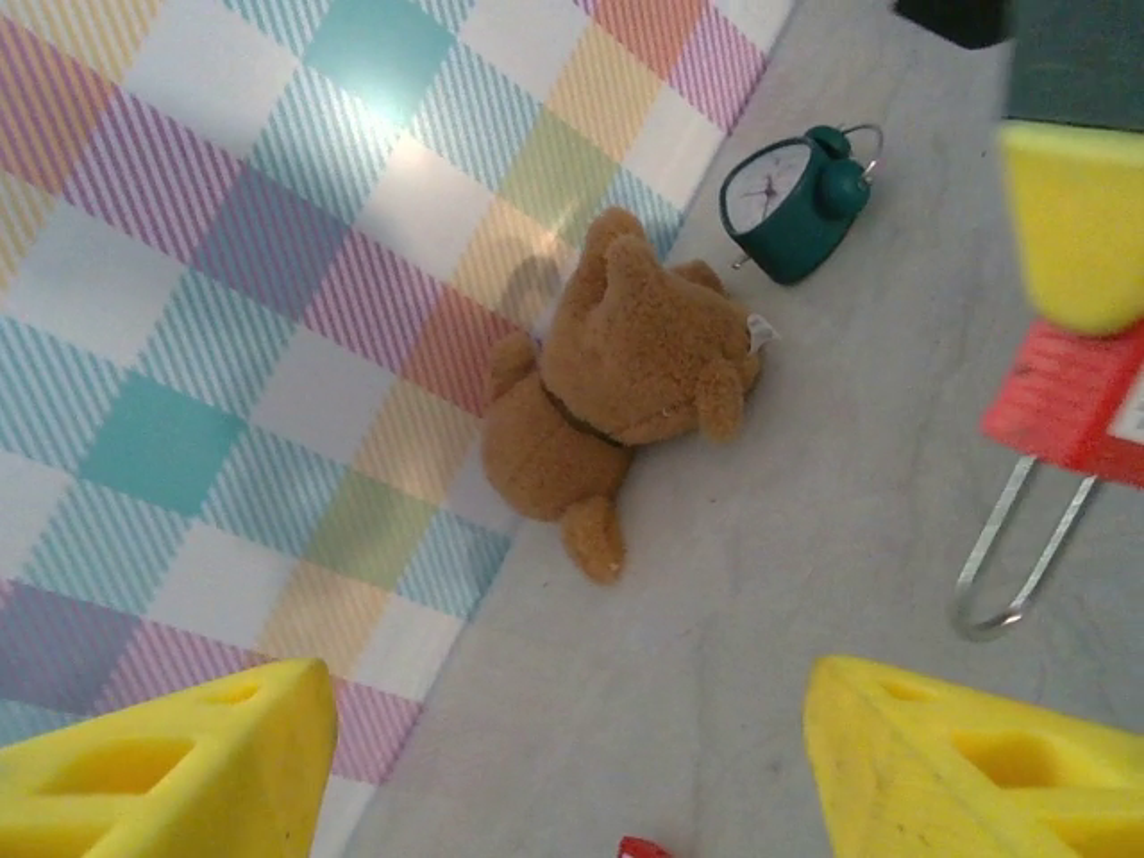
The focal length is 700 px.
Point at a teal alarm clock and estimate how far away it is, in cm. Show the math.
Location: (799, 201)
Edge pixels: (783, 140), (830, 256)
Apparent size = sqrt((830 - 783)^2 + (256 - 140)^2) = 125 px
Real size ≈ 8.6 cm
Distance = focal length * real size / apparent size = 700 * 8.6 / 125 = 48.2 cm
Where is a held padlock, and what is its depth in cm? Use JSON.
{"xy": [1073, 403], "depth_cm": 12.5}
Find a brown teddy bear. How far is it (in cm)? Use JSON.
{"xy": [626, 385], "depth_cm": 45.0}
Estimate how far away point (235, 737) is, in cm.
6.9
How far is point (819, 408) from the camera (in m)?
0.418
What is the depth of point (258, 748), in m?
0.073
